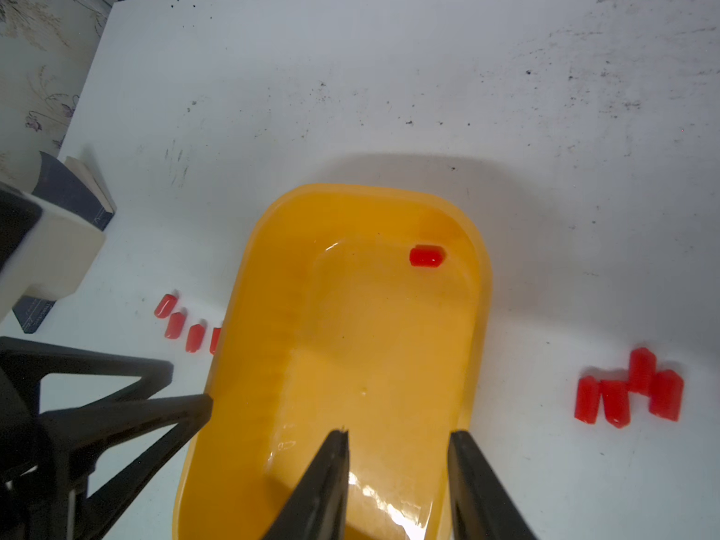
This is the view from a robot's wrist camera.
What's nearer the camera in this picture, point (x=24, y=98) or point (x=577, y=329)?
Point (x=577, y=329).

Estimate how far point (x=447, y=386) lies from point (x=478, y=208) in the physical scene. Answer in centimeters.
Around 11.9 cm.

Tell me how far into the scene point (x=447, y=386) sits, measured from the camera. Answer in centimeters.
Around 20.5 cm.

For this image, determine the depth of point (x=184, y=313). Answer in centimeters.
Around 33.0 cm.

For this image, is the camera closer to point (x=478, y=208) or not, when compared with point (x=214, y=107)?
Yes.

depth from camera for point (x=321, y=176)
Answer in centimeters.
Around 29.0 cm.

